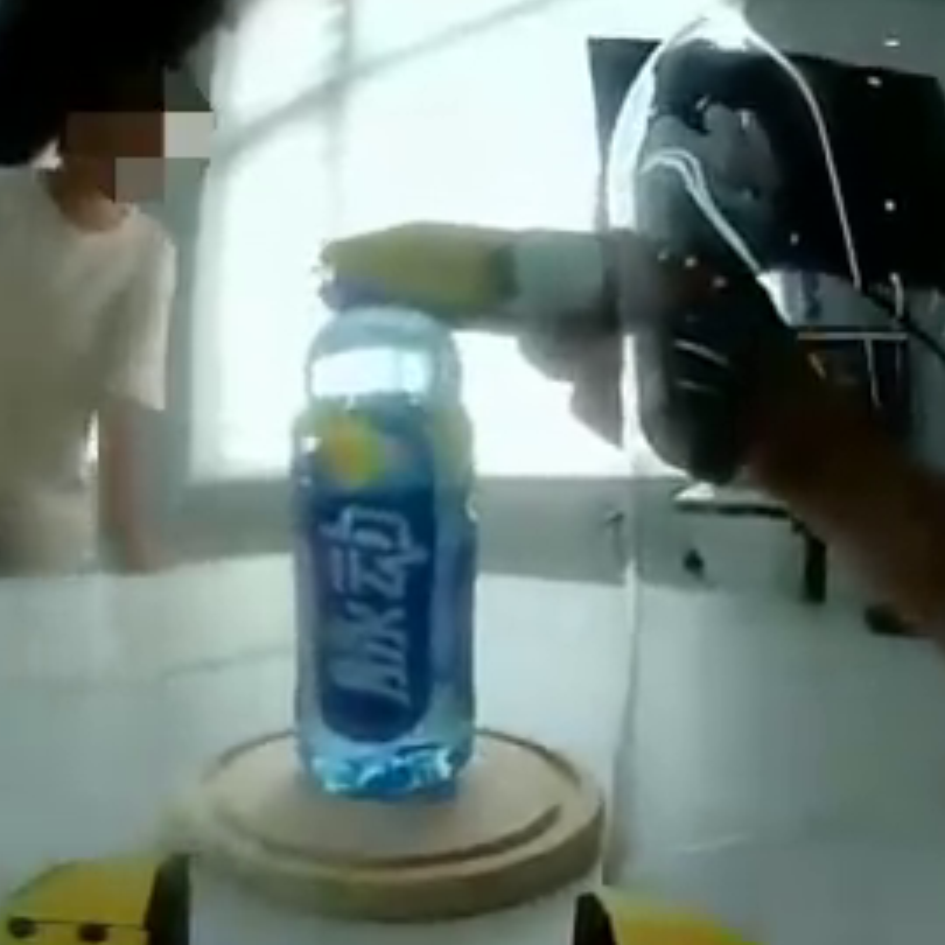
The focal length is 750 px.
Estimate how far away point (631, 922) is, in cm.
9.4
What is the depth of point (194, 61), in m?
2.559
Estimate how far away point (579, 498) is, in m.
1.524
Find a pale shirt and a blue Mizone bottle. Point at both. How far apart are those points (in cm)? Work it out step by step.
Pale shirt: pixel (22, 316), depth ~ 101.6 cm
Blue Mizone bottle: pixel (383, 439), depth ~ 25.7 cm
Gap in the image plane ~ 67.0 cm
Depth gap = 101.6 - 25.7 = 75.9 cm
Distance = sqrt(gap in the image plane**2 + depth gap**2) = sqrt(67.0**2 + 75.9**2) = 101.2 cm
